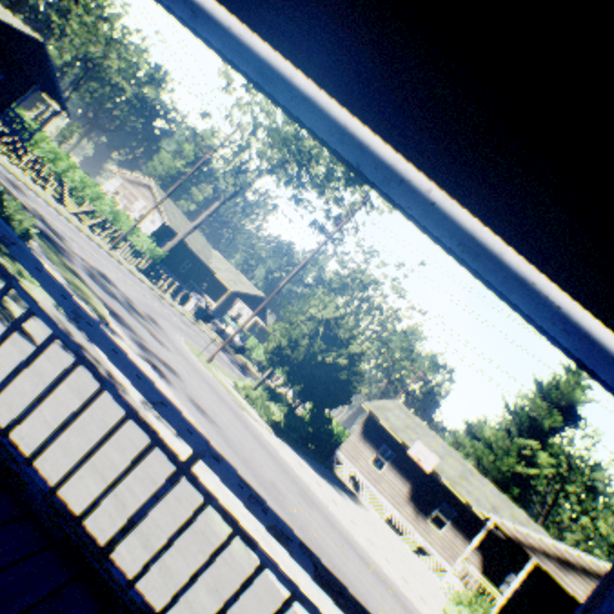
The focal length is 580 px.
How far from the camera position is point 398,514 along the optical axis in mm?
37818

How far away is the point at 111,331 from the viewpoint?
52.9 feet

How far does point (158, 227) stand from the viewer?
193 ft

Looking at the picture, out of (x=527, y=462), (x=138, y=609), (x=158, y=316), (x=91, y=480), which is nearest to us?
(x=138, y=609)

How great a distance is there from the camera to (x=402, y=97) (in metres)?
3.56

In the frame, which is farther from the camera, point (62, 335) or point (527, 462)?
point (527, 462)

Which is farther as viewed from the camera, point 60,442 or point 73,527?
point 60,442

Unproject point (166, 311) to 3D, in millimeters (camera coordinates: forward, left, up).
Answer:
(34770, 8359, -96)

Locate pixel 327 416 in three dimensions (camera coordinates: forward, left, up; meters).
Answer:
(36.92, -1.30, -6.59)

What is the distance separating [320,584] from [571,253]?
2566 millimetres

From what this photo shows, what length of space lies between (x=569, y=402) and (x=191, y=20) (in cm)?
5075

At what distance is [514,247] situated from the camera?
4082mm

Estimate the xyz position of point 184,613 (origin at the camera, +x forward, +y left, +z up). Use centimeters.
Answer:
(690, 137, -337)

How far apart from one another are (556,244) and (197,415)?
14.2m

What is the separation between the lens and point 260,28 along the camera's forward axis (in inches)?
170

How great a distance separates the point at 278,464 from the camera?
71.4 feet

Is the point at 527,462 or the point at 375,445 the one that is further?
the point at 527,462

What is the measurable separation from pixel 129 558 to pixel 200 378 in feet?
54.5

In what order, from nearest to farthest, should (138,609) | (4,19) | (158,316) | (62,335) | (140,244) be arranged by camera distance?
(138,609), (62,335), (158,316), (4,19), (140,244)

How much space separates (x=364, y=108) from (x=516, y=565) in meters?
36.8

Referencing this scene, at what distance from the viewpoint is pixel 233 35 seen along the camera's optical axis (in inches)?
178

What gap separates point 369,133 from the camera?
14.2ft

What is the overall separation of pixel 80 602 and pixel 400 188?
335 centimetres
